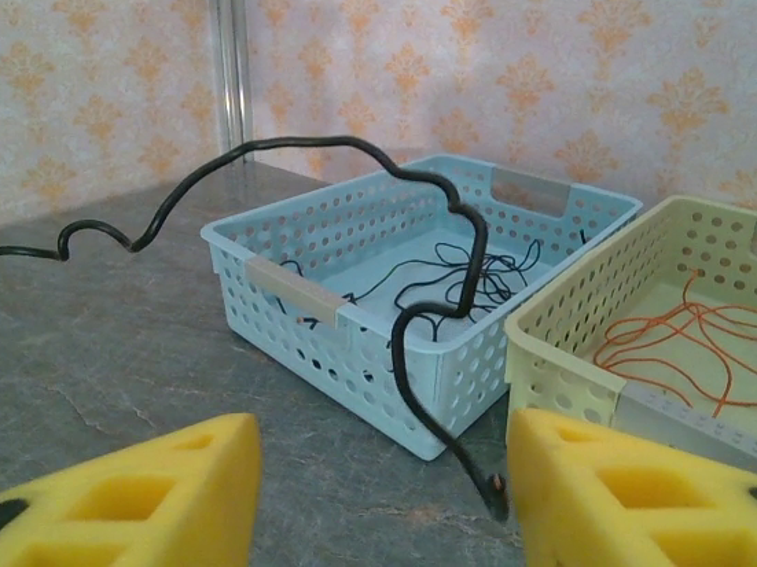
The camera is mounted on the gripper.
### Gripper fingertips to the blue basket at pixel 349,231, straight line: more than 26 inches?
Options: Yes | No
No

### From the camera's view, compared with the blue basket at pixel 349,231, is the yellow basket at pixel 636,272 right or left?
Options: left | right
right

